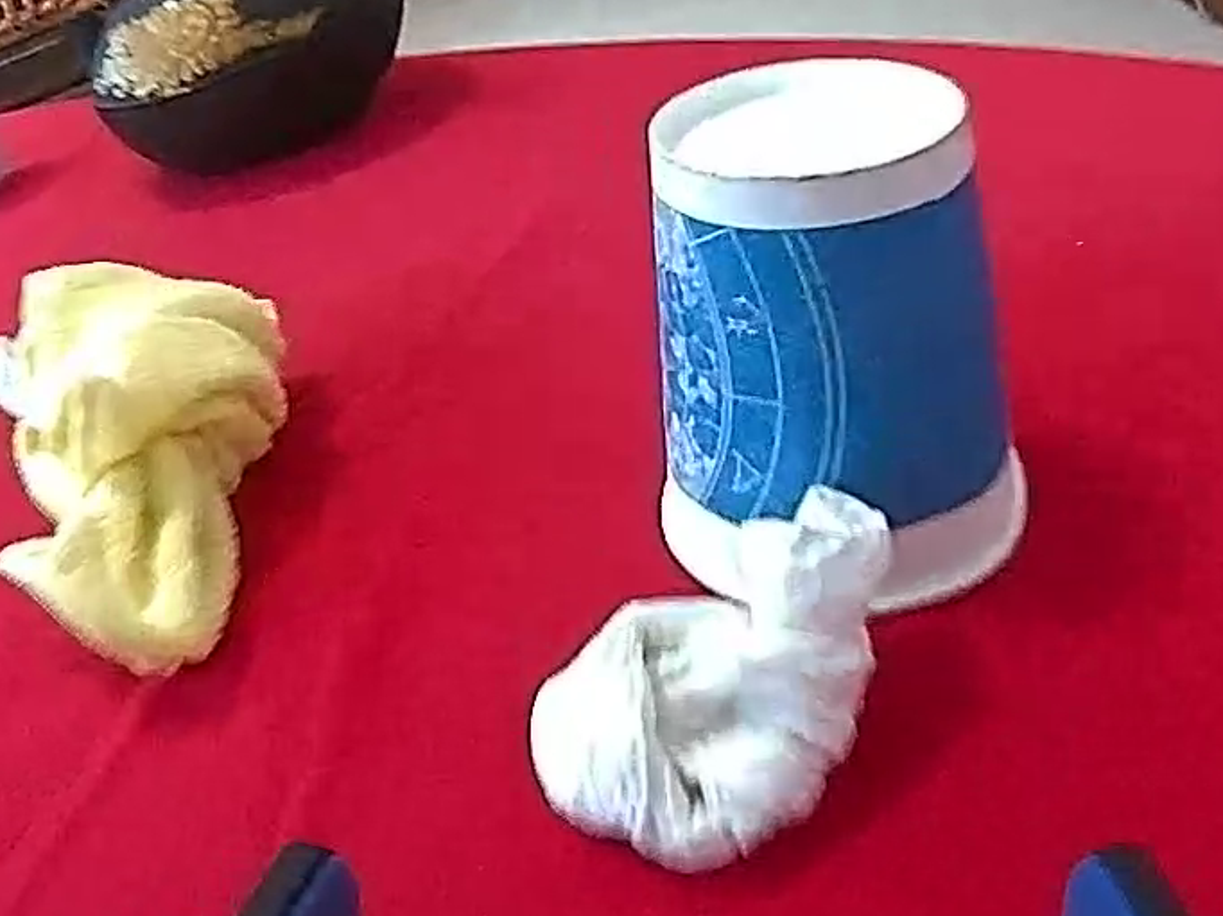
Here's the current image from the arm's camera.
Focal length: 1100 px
Operator: Which of the white paper wad or the upside-down blue cup sits with a smaller gap to the image's lower border?
Robot: the white paper wad
Operator: To protect a centred gripper from the upside-down blue cup, on which side should a bumper pad go, left or right?
Robot: right
Operator: Which is safer from a crop that removes the top part of the photo, the upside-down blue cup or the white paper wad?
Robot: the white paper wad
